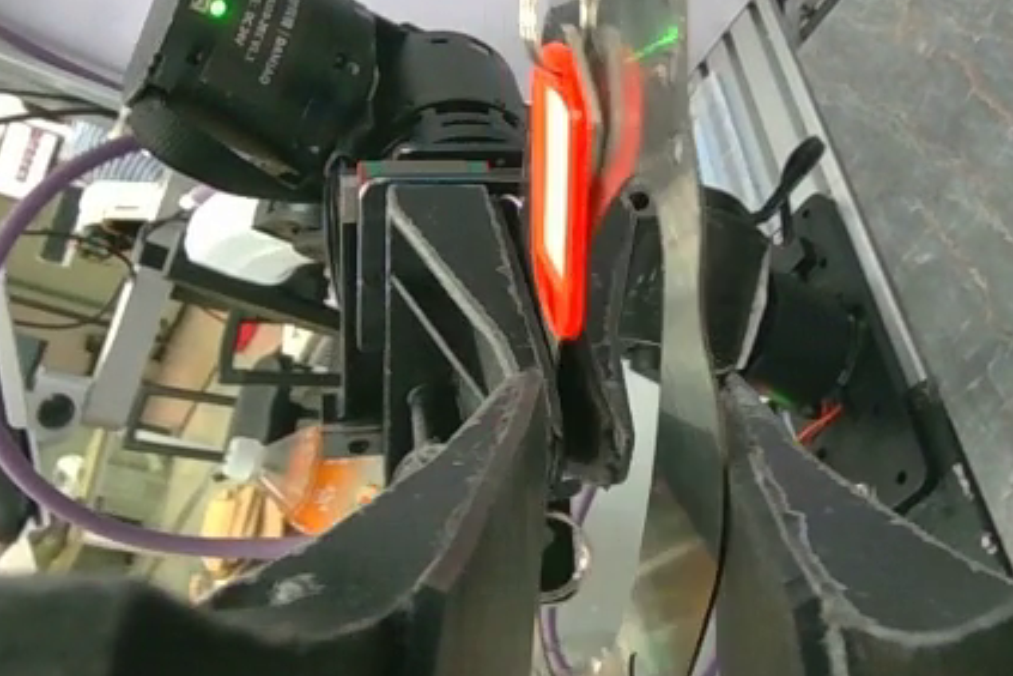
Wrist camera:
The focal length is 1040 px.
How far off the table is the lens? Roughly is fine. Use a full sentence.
The lens's height over the table is 360 mm.
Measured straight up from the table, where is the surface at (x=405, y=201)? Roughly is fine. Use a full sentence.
The surface at (x=405, y=201) is 300 mm above the table.
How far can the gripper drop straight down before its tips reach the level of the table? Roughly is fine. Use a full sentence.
The fingertips are 285 mm off the table.
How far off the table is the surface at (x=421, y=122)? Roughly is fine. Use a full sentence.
Relative to the table, the height of the surface at (x=421, y=122) is 283 mm.
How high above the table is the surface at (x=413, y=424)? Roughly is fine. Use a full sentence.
The surface at (x=413, y=424) is 272 mm above the table.
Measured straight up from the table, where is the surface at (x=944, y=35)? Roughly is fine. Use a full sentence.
Measured up from the table, the surface at (x=944, y=35) is at 0 mm.
